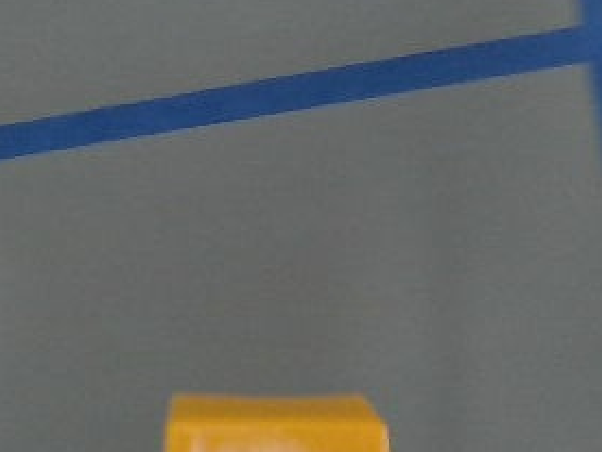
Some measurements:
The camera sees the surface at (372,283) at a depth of 28.4 centimeters.
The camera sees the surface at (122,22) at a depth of 27.9 centimeters.
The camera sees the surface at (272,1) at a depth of 27.8 centimeters.
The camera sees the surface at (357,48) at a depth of 27.9 centimeters.
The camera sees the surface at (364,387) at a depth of 28.6 centimeters.
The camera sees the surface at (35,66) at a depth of 28.0 centimeters.
